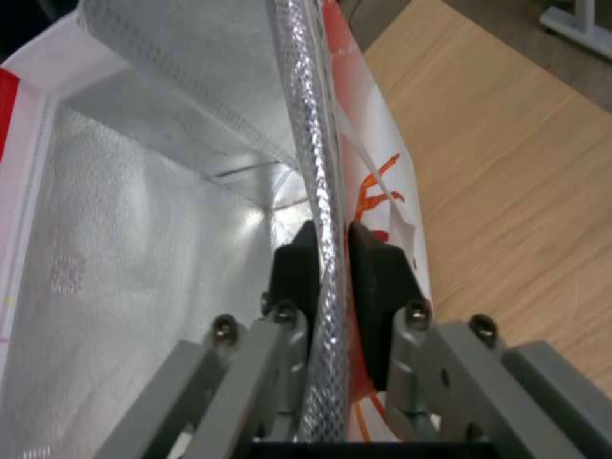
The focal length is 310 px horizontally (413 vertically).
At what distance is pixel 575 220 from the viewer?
0.280 m

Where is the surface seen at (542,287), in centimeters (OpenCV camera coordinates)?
(21.4, 3.6, 27.7)

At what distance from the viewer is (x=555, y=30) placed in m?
1.167

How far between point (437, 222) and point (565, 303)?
138 millimetres

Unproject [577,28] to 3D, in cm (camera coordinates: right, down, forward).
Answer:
(96.5, -54.8, 108.4)

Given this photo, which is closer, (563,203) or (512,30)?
(563,203)

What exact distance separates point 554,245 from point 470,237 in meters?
0.073

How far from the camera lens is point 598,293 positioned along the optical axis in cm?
25.0

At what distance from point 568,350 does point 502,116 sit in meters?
0.214

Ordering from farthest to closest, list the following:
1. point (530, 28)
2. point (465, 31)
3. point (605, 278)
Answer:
point (530, 28), point (465, 31), point (605, 278)

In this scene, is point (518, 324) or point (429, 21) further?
point (429, 21)

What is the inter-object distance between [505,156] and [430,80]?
169mm

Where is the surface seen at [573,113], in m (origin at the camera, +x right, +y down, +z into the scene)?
(0.278, -0.093, 0.316)

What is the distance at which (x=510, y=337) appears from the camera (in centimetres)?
27.9

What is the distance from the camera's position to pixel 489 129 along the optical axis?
372 mm

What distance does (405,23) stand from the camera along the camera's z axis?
56.5 cm

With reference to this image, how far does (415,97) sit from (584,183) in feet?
0.792

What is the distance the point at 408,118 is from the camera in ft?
1.530

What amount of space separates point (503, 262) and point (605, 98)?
1.055 metres

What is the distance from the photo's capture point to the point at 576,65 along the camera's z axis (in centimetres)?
107.0

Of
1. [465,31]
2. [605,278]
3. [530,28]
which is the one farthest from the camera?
[530,28]

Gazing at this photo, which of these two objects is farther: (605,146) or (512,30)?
(512,30)

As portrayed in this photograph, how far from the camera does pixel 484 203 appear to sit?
0.341 metres
